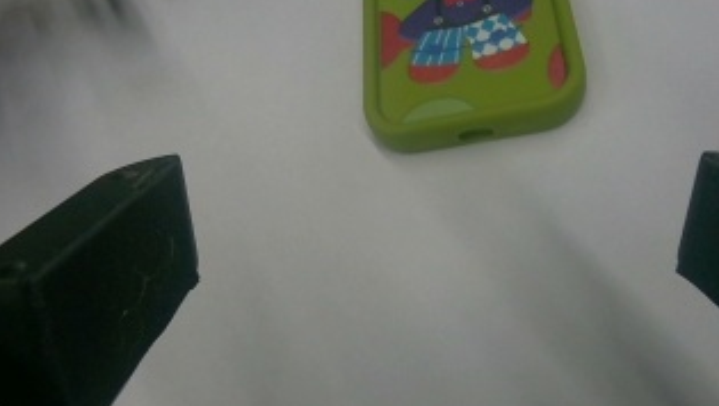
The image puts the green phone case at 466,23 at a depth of 6.8 inches.
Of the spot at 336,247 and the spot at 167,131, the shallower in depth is the spot at 336,247.
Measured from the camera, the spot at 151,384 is 7.1 inches away.
